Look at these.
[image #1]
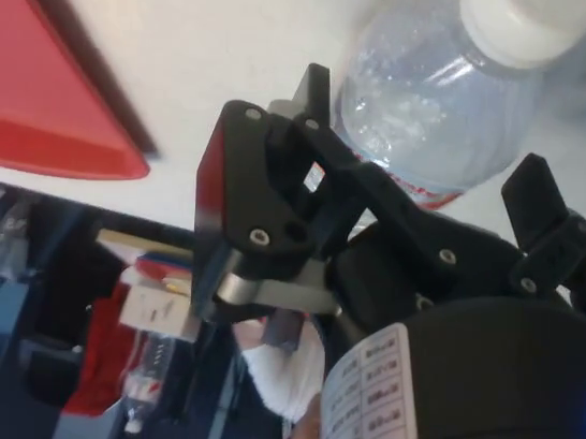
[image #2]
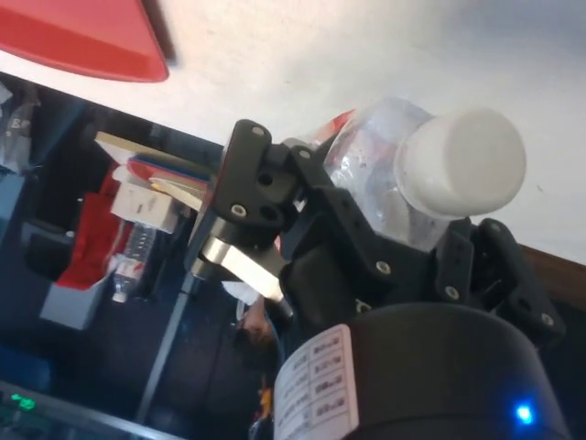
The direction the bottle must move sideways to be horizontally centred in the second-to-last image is right.
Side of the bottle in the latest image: left.
